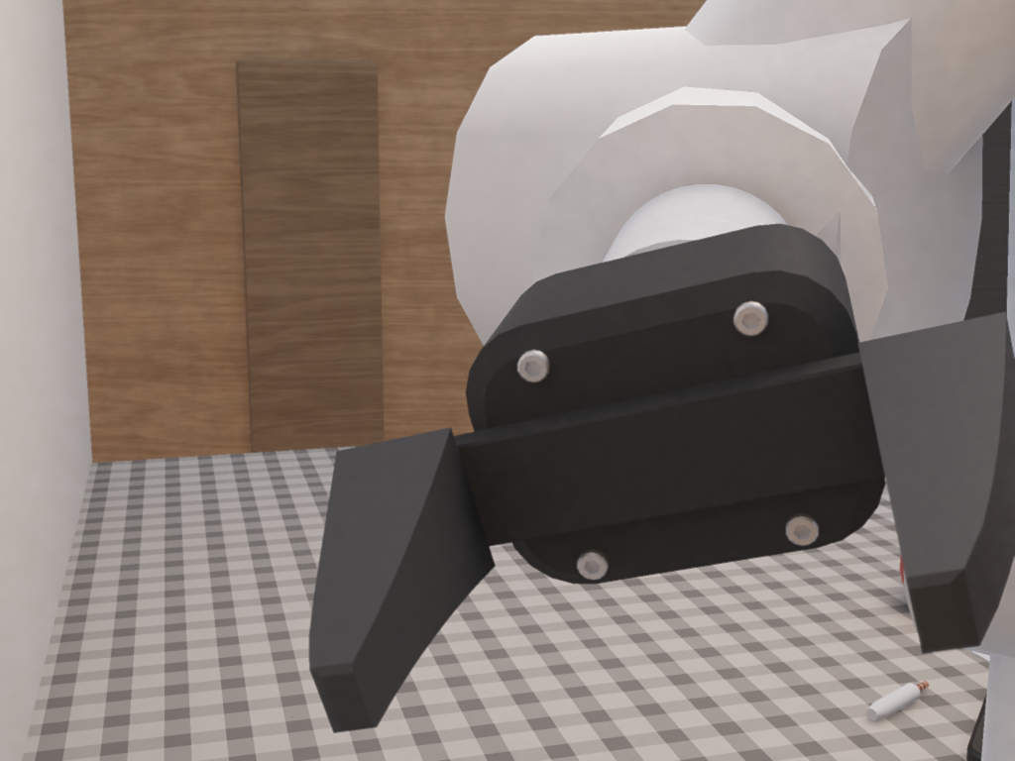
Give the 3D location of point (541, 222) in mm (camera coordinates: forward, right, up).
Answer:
(321, 9, 42)

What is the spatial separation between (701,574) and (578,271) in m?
0.606

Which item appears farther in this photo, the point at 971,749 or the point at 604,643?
the point at 604,643

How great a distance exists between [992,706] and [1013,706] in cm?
1.6

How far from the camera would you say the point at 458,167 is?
13.37 inches

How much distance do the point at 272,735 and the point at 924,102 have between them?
1.387 feet

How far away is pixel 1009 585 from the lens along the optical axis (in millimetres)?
365

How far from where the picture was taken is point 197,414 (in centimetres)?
311.5

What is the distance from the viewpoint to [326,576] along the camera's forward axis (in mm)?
163

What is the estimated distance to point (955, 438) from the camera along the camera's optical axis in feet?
0.477

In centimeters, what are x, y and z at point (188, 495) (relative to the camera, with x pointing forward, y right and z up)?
(97.1, -25.4, -9.2)

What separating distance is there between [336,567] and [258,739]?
0.444m

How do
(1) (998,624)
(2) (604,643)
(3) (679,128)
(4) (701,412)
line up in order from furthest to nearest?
(2) (604,643)
(1) (998,624)
(3) (679,128)
(4) (701,412)

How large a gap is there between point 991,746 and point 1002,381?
297 millimetres

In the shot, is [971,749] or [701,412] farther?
[971,749]

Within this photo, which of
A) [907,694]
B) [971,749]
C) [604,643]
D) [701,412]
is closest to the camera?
[701,412]

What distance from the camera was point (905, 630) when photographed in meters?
0.704

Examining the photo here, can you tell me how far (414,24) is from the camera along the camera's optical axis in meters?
2.932

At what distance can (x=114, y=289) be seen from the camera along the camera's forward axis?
10.019 feet

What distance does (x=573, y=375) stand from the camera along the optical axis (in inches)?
7.45

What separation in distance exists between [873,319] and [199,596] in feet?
1.870

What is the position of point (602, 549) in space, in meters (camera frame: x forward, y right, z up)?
(0.198, 0.015, -0.028)

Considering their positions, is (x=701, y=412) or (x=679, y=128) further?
(x=679, y=128)
